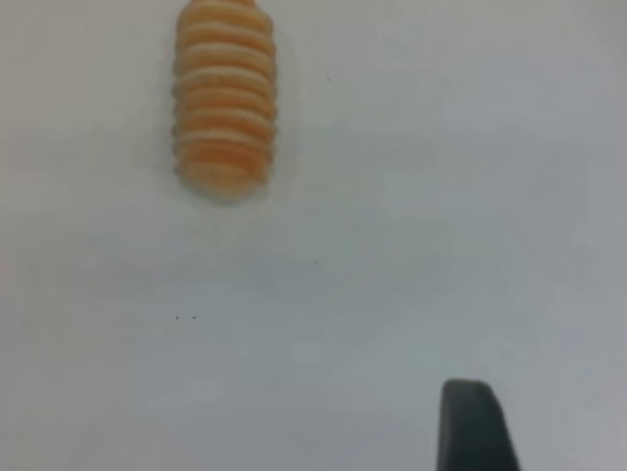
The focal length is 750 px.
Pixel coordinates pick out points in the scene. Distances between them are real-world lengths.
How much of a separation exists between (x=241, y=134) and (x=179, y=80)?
0.204 feet

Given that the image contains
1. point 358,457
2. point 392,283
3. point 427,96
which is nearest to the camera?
point 358,457

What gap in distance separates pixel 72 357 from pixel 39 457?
57mm

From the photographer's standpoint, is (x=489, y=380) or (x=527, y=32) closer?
(x=489, y=380)

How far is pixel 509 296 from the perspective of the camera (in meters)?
0.475

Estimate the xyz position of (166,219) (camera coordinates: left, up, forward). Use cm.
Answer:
(9.3, 1.0, 48.0)

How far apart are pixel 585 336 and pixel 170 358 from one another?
0.252 m

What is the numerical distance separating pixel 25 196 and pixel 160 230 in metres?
0.087

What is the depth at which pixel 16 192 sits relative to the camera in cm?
47.9

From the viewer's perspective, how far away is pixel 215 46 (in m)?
0.494

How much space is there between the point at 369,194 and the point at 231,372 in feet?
0.487

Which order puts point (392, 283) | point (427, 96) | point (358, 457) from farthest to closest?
point (427, 96) > point (392, 283) > point (358, 457)

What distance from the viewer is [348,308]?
1.519ft

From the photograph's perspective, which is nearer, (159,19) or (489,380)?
(489,380)

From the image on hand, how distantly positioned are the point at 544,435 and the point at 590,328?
0.075 meters

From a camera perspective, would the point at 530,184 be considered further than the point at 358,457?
Yes

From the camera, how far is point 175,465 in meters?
0.416

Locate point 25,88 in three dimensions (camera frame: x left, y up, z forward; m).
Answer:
(0.192, 0.098, 0.511)

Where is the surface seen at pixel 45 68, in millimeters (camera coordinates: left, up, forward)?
(182, 113, 519)

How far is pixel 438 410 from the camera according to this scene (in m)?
0.440

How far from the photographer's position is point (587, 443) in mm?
438

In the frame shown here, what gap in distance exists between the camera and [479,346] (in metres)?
0.459

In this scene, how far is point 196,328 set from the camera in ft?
1.479
